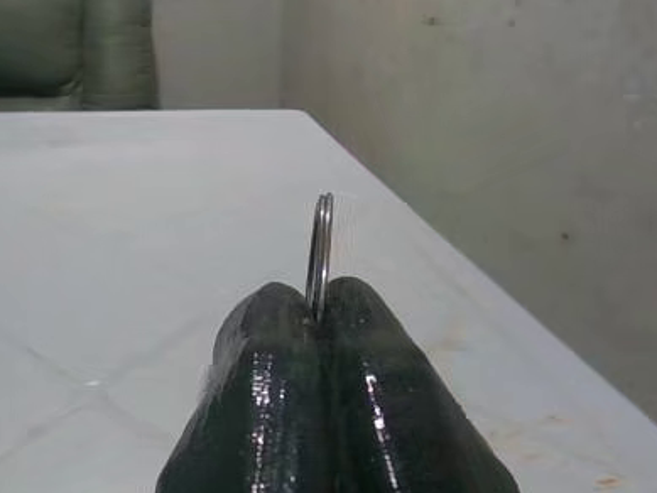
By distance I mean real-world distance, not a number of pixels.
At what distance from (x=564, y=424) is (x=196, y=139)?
579 mm

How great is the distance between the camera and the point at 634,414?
0.308m

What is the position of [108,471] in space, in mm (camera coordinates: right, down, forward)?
(-79, 81, 236)

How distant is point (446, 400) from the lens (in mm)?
71

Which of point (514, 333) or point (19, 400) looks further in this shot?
point (514, 333)

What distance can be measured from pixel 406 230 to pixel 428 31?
62.2cm

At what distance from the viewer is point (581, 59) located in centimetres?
73.0

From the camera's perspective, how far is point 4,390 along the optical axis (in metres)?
0.275

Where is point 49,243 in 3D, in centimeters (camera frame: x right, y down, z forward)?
(-18.5, -0.2, 43.5)

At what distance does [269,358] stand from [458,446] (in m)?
0.020

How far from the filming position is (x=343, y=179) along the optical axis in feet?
2.091

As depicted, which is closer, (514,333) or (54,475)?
(54,475)

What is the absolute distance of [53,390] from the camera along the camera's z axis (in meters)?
0.279

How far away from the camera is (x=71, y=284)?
380 mm

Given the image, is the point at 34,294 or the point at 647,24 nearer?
the point at 34,294

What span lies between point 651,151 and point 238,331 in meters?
0.623

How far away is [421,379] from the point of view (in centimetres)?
7.2

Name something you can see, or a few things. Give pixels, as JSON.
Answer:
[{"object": "thin metal ring", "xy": [318, 254]}]
